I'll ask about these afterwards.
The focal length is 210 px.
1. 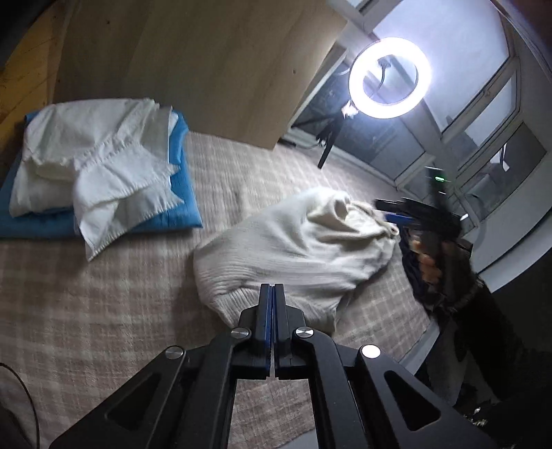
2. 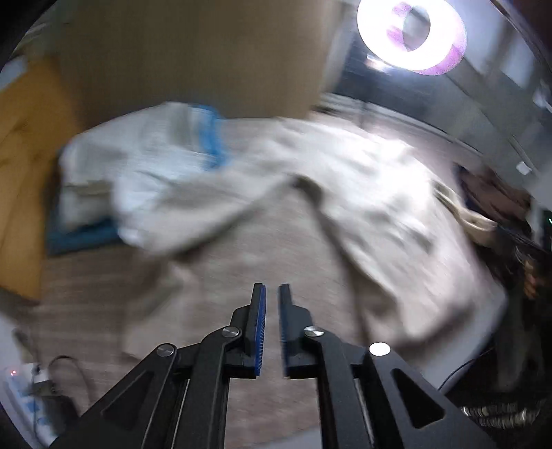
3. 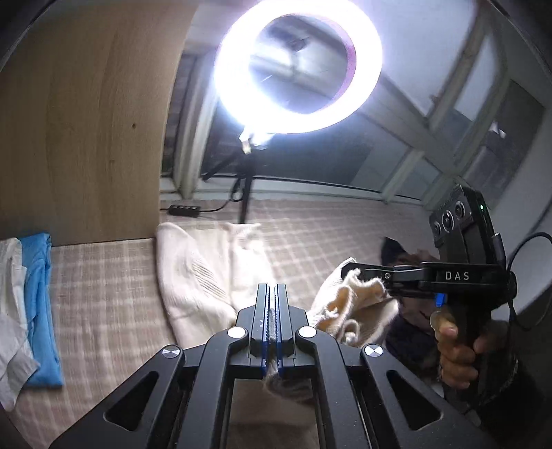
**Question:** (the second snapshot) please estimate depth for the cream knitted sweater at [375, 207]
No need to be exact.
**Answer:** 11 in

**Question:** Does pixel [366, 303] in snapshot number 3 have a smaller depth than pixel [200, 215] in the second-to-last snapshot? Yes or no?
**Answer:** yes

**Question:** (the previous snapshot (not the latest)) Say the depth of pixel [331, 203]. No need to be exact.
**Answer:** 11 in

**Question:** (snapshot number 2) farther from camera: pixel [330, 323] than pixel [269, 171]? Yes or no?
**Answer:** no

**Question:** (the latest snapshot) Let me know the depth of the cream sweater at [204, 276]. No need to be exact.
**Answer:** 12 in

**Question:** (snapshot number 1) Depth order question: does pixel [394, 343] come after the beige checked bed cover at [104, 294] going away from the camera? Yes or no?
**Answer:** yes

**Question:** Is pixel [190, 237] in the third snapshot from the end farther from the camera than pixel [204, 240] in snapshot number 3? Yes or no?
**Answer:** no

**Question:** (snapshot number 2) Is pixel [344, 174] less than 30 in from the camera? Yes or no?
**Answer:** yes

